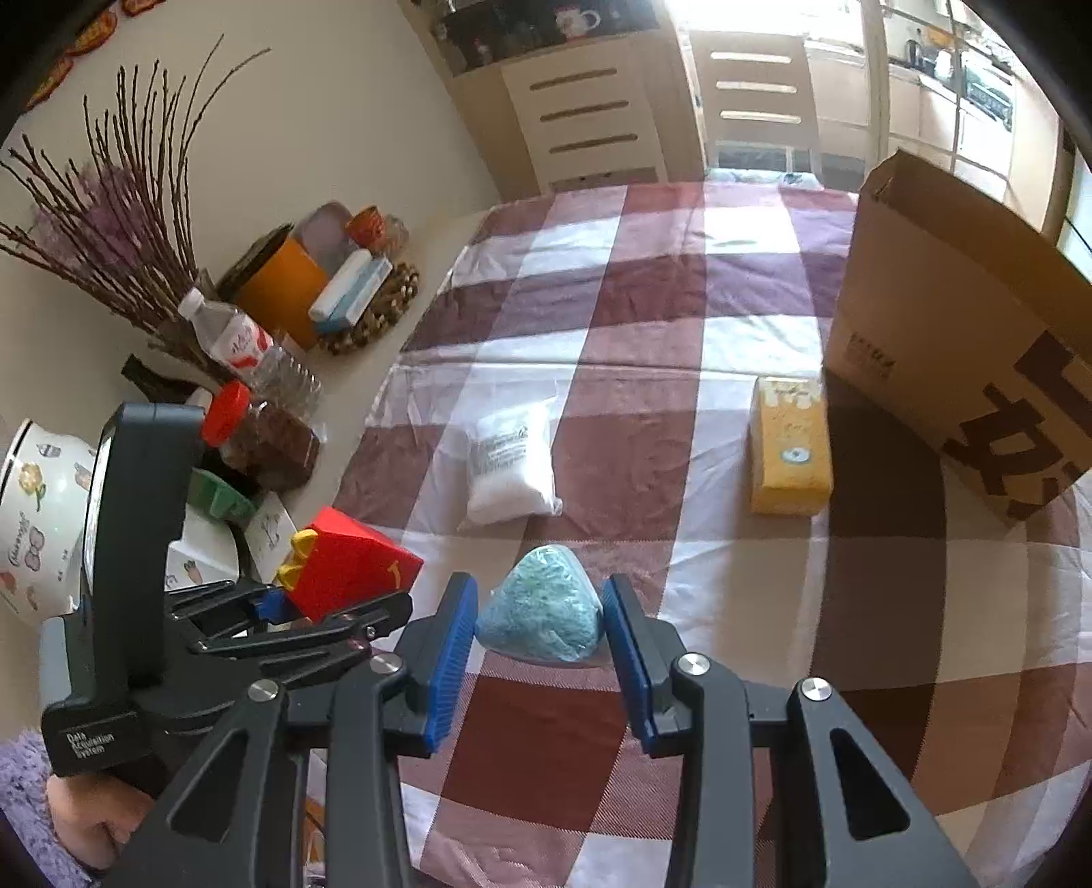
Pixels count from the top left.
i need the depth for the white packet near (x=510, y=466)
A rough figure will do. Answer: I'd say 29 centimeters.
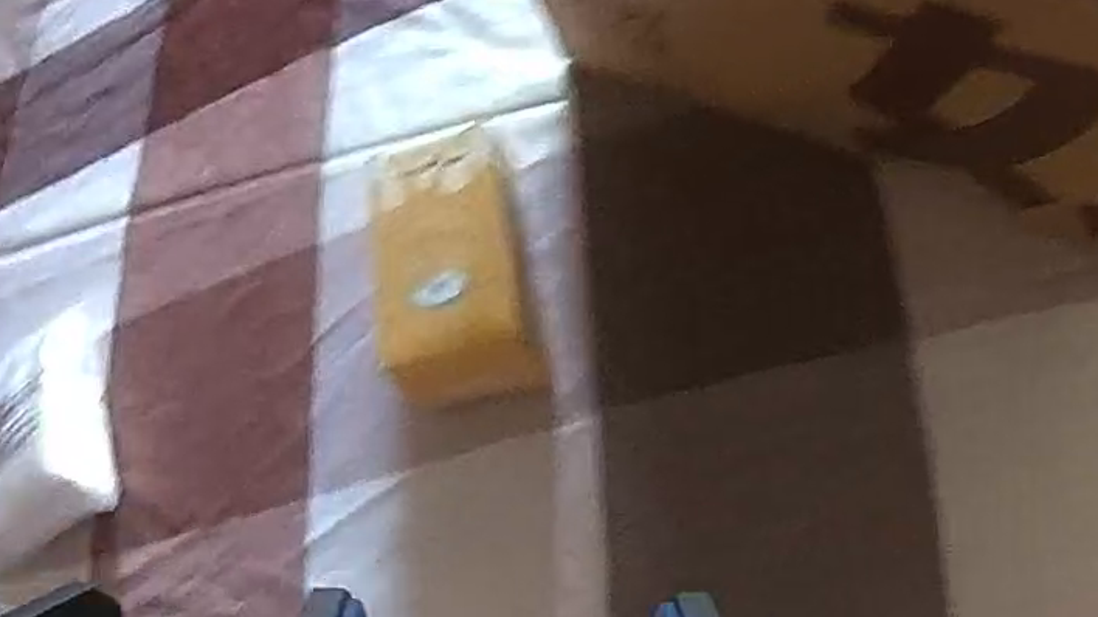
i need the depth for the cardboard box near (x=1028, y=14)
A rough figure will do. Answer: I'd say 19 centimeters.
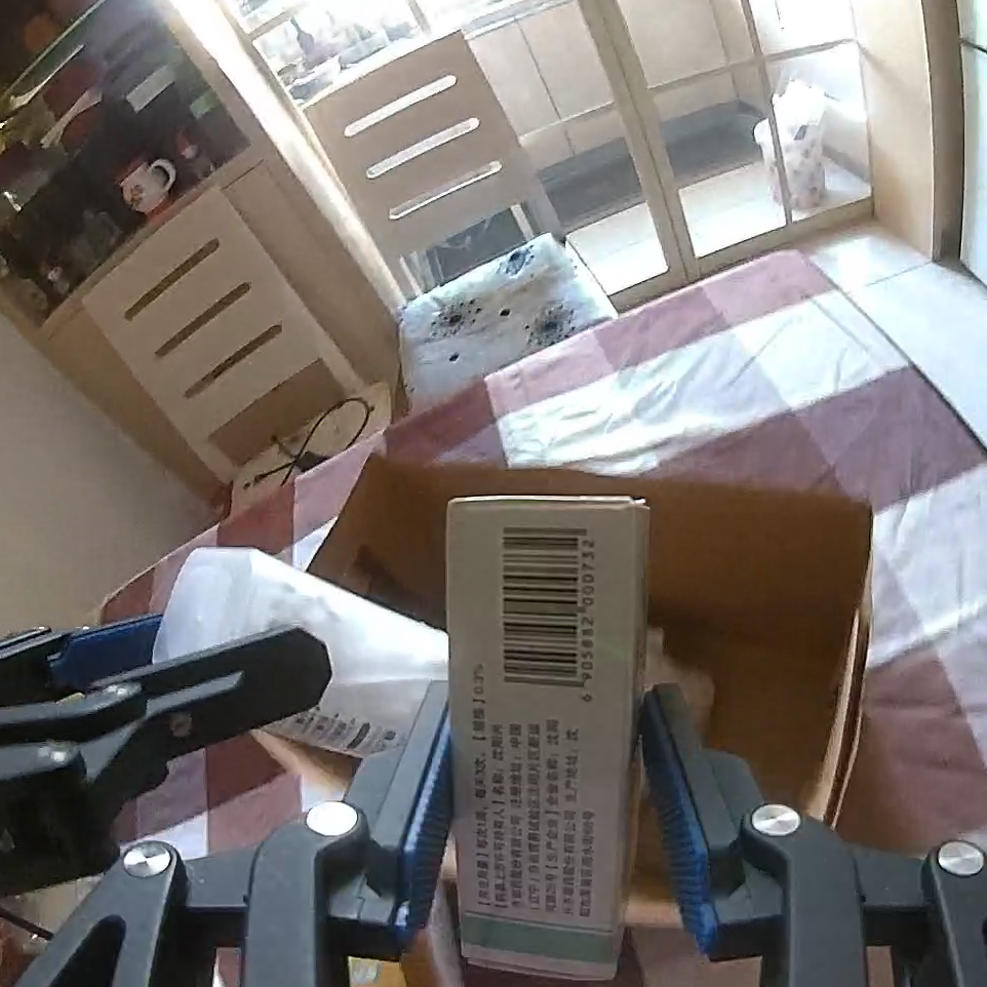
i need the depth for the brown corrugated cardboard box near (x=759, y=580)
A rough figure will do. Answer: I'd say 26 centimeters.
